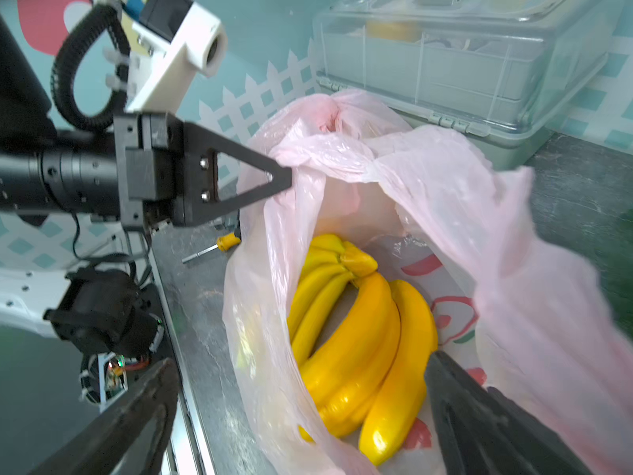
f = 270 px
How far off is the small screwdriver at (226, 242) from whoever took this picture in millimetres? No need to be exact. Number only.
489
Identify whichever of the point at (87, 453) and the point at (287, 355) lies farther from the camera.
point at (287, 355)
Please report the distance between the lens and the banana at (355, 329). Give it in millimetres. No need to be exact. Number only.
277
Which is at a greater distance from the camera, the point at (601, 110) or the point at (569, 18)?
point at (601, 110)
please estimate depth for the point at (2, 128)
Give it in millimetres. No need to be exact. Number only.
136
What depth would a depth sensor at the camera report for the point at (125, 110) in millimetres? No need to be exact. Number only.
164
